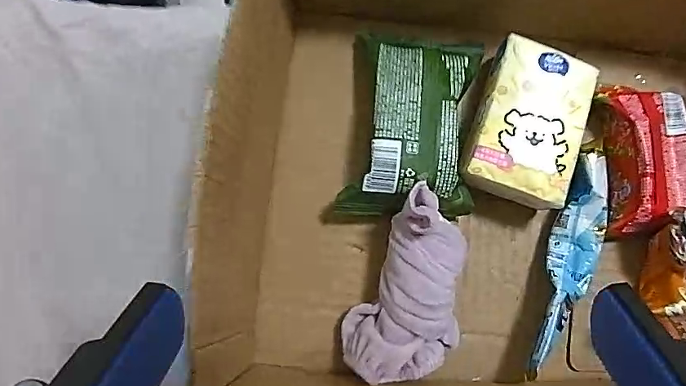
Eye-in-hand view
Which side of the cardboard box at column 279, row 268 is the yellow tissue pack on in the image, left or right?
right
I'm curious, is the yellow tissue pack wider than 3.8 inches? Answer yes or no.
No.
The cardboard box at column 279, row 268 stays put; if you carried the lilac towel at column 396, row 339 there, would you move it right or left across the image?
left
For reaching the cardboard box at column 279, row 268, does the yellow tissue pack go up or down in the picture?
down
